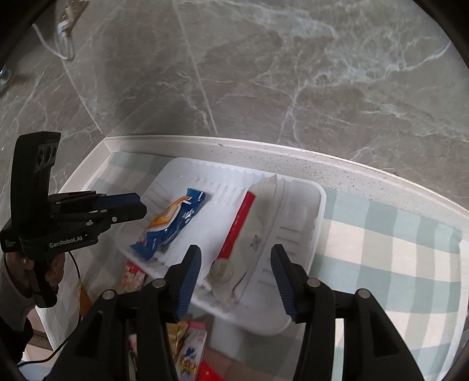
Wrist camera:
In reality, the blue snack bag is 3.7 cm wide.
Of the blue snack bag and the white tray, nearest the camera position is the white tray.
